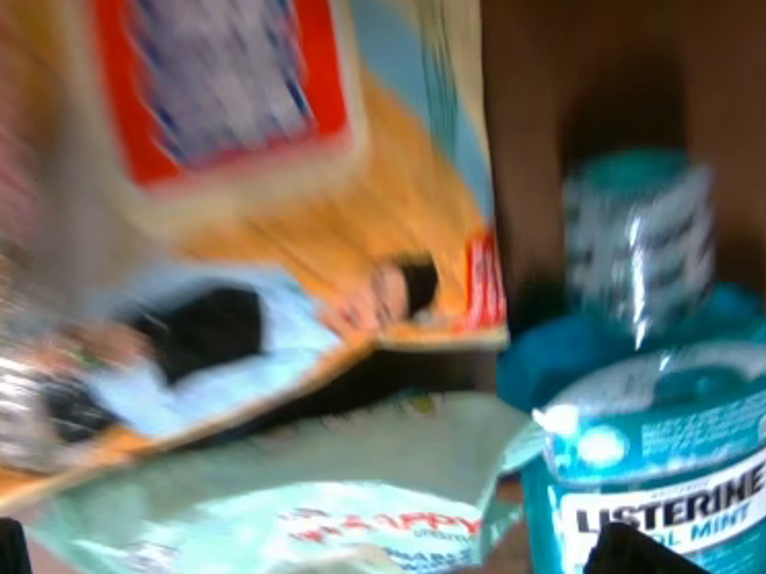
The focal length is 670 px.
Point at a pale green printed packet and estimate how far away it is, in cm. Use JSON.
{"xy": [342, 507], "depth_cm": 14.7}
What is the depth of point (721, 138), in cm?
16.8
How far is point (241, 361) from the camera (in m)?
0.125
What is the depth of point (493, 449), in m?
0.148
